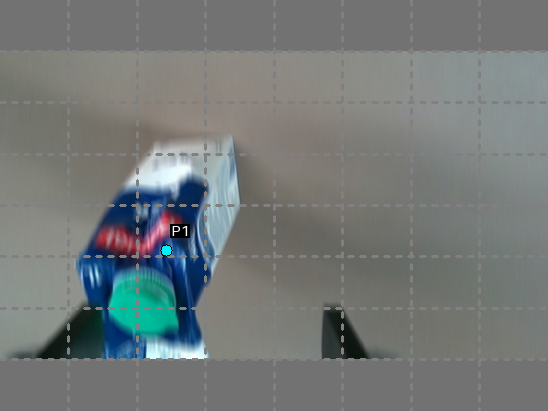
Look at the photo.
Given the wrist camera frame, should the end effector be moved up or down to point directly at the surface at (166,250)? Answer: up
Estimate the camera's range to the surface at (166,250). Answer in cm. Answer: 17.9
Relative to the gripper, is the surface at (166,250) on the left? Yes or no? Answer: yes
